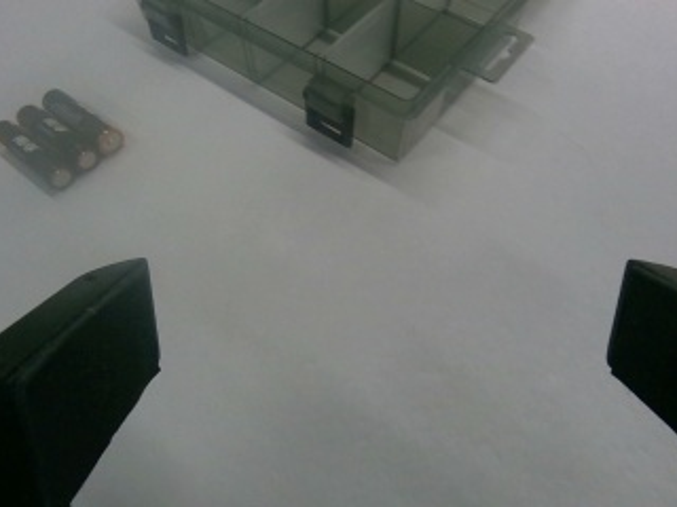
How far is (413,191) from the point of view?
0.733ft

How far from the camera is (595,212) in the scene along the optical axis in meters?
0.22

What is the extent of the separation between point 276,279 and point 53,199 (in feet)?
0.39

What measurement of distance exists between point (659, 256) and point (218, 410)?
0.658 ft

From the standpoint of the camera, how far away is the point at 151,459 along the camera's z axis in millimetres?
165

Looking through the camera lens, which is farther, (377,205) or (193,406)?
(377,205)

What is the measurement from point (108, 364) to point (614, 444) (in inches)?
6.88

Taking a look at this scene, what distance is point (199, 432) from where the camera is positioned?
0.558 ft

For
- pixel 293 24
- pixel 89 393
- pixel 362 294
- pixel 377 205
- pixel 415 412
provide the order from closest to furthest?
pixel 89 393
pixel 415 412
pixel 362 294
pixel 377 205
pixel 293 24

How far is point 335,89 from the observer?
0.688 feet

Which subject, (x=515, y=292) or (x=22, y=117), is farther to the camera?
(x=22, y=117)

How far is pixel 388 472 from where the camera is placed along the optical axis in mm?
163

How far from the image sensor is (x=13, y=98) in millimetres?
256

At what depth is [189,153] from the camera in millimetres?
236

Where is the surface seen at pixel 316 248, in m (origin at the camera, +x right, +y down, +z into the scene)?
(-0.010, -0.002, 0.208)

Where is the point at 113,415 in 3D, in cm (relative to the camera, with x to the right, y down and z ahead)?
(-3.7, 2.6, 7.5)

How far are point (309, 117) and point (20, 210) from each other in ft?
0.48

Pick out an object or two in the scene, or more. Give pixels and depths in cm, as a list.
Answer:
- batteries (56,138): 22.3 cm
